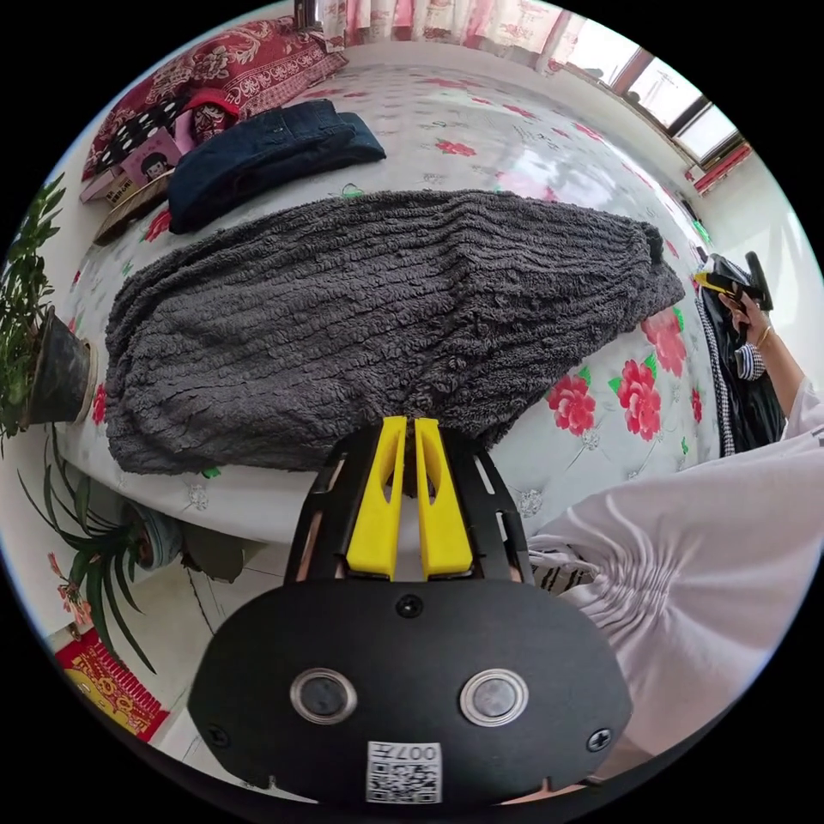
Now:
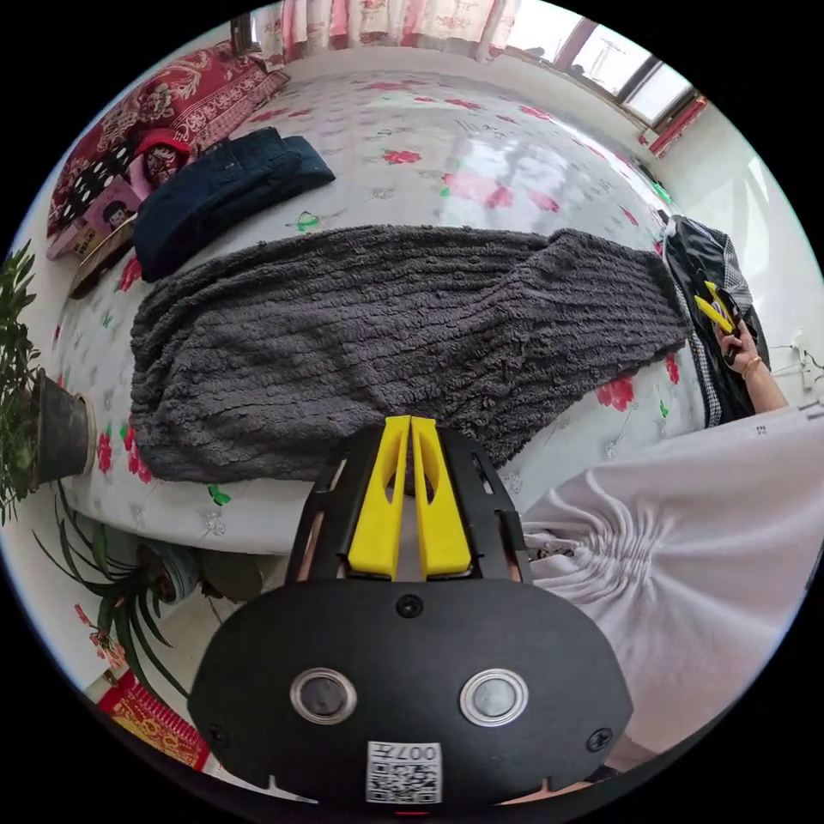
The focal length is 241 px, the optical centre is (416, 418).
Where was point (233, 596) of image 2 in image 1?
[211, 571]
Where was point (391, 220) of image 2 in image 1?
hidden
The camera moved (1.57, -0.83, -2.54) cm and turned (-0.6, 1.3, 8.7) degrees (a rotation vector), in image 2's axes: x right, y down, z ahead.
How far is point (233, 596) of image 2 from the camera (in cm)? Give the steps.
In image 1: (211, 571)
Lens distortion: too large to triangulate
Estimated depth: about 51.3 cm
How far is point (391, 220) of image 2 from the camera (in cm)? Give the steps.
In image 1: hidden, so can't triangulate
Estimated depth: about 25.7 cm
